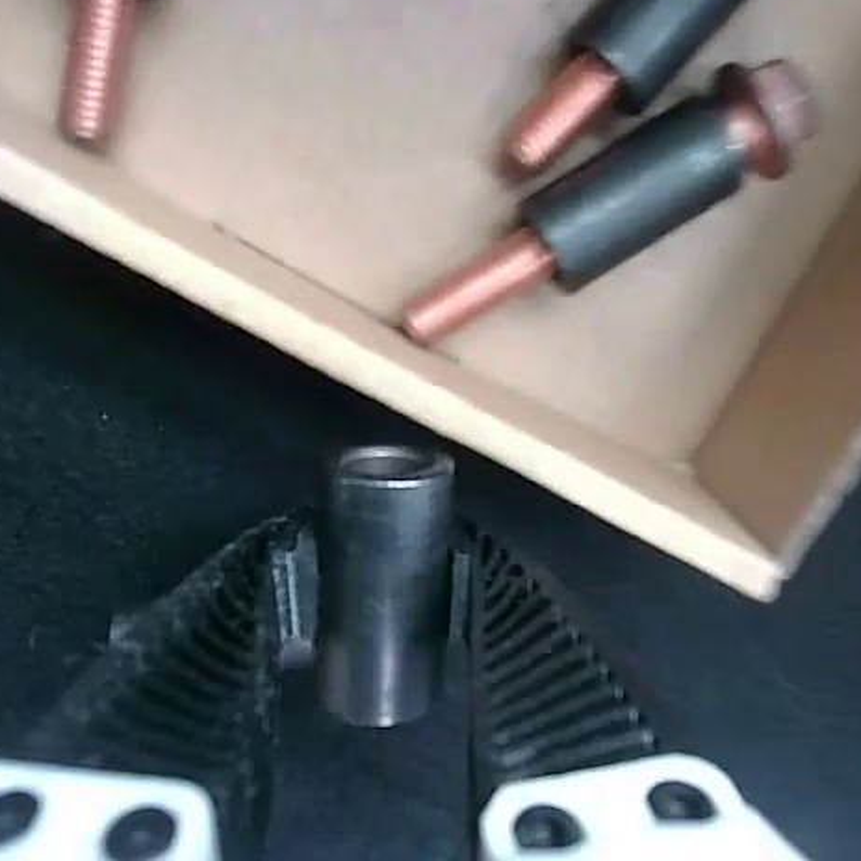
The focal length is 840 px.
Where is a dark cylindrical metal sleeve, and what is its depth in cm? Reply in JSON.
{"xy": [385, 535], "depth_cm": 11.7}
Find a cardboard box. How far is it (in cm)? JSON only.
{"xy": [297, 175], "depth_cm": 14.9}
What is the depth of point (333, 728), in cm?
17.4
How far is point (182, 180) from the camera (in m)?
0.148
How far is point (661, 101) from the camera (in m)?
0.155
